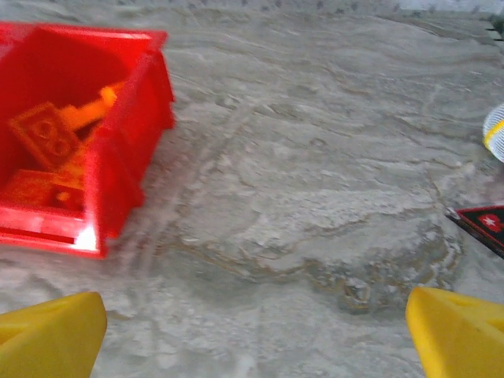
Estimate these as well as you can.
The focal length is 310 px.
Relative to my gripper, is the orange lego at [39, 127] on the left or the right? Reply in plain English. Pretty sure it's left.
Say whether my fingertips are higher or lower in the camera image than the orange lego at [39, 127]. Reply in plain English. In the camera image, the fingertips appear lower than the orange lego at [39, 127].
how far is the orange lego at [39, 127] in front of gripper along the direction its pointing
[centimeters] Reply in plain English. 16.9 cm in the pointing direction.
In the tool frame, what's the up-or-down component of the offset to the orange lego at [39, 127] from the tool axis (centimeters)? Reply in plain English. 1.3 cm up in the wrist view.
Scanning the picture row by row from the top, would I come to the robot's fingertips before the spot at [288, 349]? Yes.
